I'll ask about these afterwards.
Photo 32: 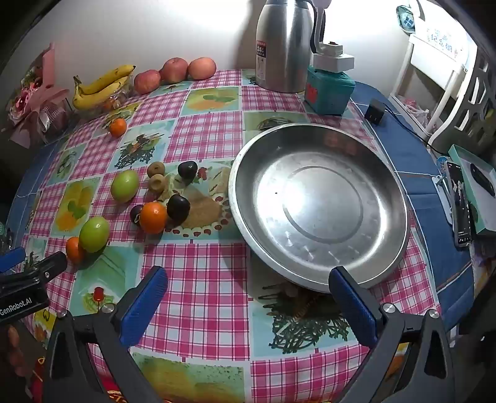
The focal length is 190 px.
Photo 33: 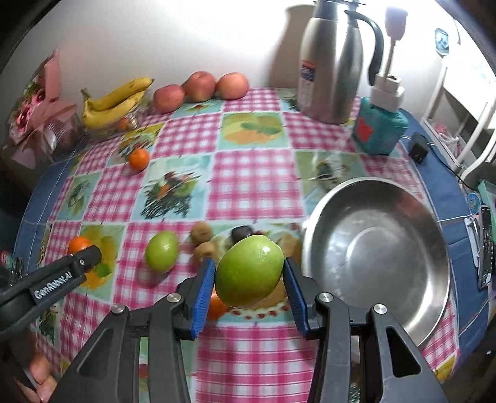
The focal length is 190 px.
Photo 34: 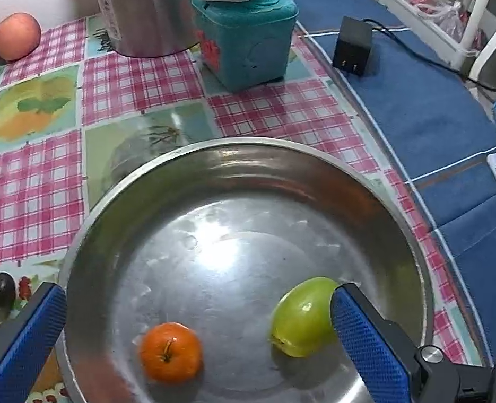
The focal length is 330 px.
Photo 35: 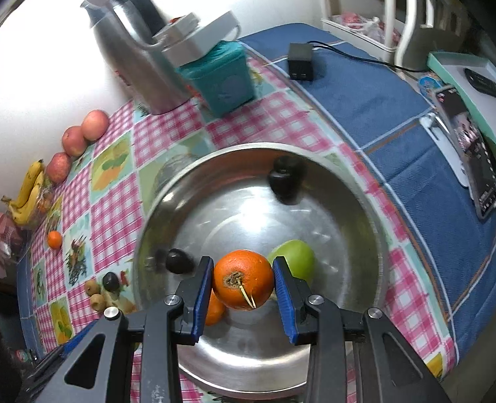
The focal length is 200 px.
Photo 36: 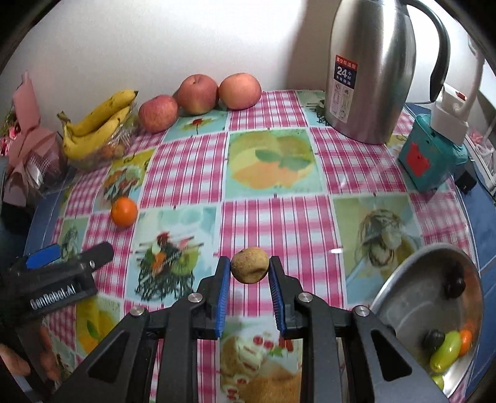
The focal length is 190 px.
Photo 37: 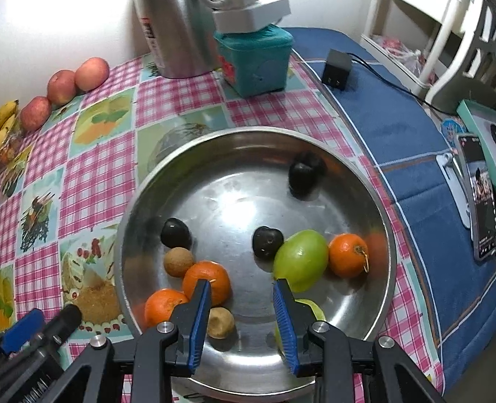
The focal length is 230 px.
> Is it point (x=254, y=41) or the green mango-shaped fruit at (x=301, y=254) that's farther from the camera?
point (x=254, y=41)
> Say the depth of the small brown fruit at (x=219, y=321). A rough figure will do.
147 millimeters
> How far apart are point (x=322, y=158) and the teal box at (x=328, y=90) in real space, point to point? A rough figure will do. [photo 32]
142 millimeters
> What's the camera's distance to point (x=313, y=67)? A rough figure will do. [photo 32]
263 millimeters
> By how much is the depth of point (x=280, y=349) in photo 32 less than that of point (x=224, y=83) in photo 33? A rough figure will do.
210 millimeters
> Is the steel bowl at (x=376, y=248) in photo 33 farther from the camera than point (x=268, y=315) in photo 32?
yes
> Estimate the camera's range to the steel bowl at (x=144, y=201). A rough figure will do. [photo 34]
217 millimeters
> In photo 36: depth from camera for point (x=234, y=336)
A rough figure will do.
152 millimeters
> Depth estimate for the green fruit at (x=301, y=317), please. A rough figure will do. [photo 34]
171 millimeters
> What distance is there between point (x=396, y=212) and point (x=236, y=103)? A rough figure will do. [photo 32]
333 millimeters
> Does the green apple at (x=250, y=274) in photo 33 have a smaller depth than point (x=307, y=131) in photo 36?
yes
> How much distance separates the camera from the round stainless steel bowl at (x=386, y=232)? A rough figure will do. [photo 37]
161 millimeters
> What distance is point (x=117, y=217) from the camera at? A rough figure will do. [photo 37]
210 millimeters
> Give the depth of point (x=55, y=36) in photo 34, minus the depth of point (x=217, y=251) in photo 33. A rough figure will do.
149 millimeters
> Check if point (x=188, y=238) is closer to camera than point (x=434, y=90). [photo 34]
yes
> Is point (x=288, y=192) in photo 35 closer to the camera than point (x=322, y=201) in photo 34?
yes
